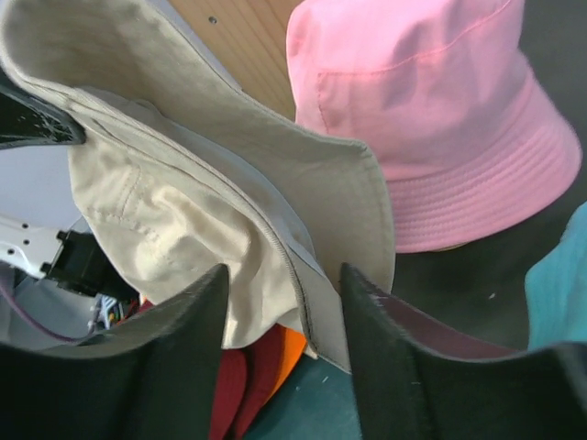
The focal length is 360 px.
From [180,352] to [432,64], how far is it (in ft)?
0.674

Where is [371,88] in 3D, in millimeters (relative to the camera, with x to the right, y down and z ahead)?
(47, -81, 215)

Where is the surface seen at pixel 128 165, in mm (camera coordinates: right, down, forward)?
(-80, -28, 174)

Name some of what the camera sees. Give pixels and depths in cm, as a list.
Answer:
- pink hat [431, 110]: 22.3 cm

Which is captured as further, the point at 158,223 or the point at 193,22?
the point at 193,22

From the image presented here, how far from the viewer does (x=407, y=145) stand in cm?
24.0

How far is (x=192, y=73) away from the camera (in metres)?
0.128

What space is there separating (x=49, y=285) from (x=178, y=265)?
2.426ft

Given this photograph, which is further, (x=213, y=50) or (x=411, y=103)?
(x=213, y=50)

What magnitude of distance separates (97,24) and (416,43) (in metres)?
0.164

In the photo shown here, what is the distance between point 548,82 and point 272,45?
1.041ft

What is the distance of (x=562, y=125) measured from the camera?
0.906 ft

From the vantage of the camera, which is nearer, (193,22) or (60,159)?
(193,22)

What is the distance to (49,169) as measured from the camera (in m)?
0.726

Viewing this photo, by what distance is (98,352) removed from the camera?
0.203 feet

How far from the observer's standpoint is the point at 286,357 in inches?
14.55

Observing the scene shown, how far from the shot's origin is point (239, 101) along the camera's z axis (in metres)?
0.135

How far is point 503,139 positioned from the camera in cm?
25.4
